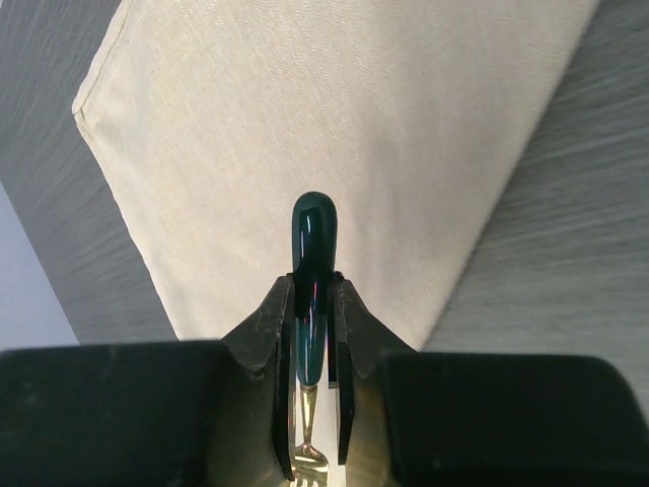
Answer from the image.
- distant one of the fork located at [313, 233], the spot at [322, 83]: The spot at [322, 83]
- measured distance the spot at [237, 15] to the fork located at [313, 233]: 12.6 centimeters
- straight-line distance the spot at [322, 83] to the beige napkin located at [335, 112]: 1.4 centimeters
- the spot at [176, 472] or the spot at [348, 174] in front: The spot at [176, 472]
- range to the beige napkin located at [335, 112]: 17.7 centimeters
